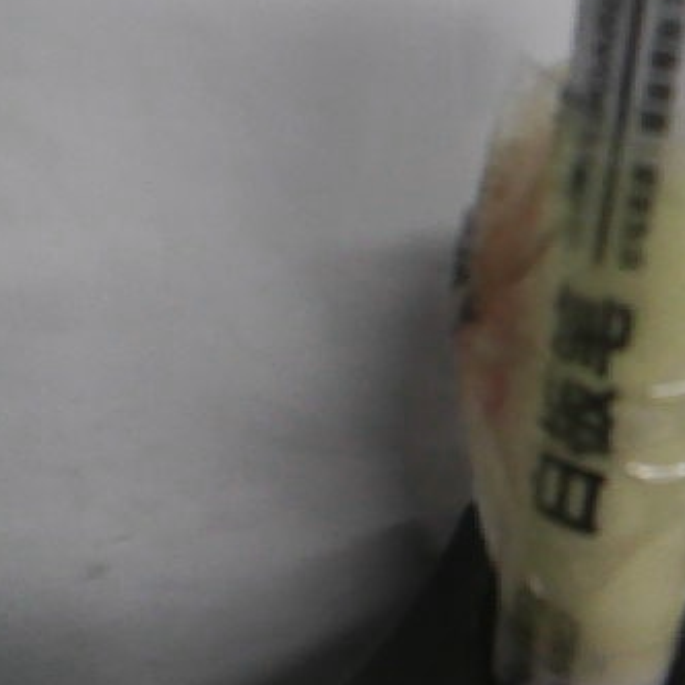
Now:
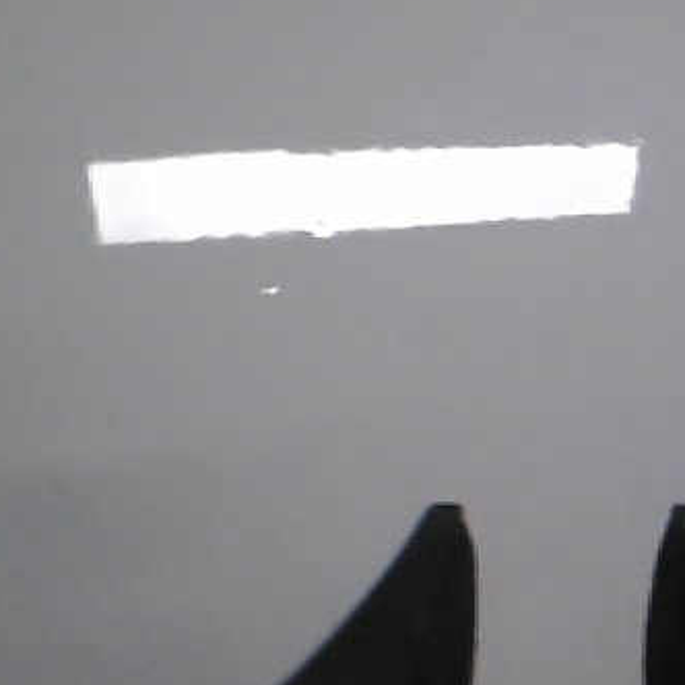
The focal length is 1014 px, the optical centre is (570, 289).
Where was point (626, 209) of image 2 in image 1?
out of view
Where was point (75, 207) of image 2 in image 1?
out of view
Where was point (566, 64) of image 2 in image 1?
out of view
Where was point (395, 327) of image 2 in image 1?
out of view
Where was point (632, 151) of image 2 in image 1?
out of view
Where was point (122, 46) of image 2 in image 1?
out of view
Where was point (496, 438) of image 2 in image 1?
out of view
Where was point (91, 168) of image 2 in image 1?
out of view
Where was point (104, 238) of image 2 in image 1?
out of view
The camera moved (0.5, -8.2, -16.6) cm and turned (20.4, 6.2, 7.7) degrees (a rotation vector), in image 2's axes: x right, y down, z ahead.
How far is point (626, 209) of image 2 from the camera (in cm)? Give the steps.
Same point in image 1: out of view, so can't triangulate
Depth by eye ≈ 34.8 cm
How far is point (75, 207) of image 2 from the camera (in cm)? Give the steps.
Same point in image 1: out of view, so can't triangulate
Depth by eye ≈ 27.7 cm
